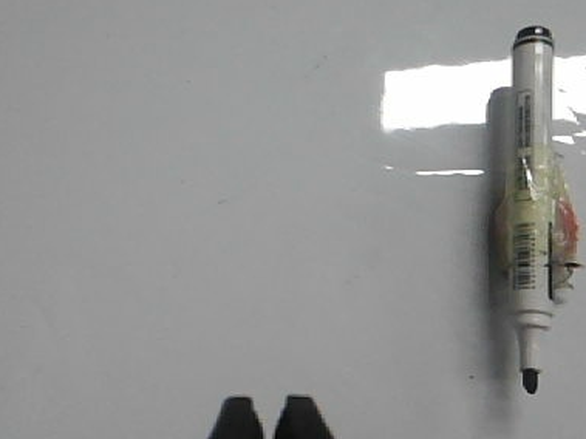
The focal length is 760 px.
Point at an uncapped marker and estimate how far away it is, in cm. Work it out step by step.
Position in the image: (528, 228)
Edges: (532, 27), (532, 391)
Apparent size = 391 − 27 = 364 px
Real size ≈ 13.1 cm
Depth = focal length × real size ÷ apparent size = 760 × 13.1 ÷ 364 = 27.4 cm
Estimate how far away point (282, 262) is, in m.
0.28
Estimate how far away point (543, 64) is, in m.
0.28
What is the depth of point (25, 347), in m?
0.28
